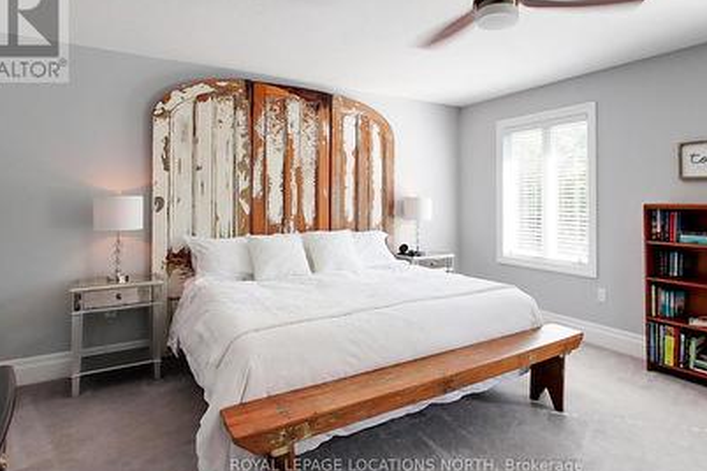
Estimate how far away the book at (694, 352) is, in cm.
305.8
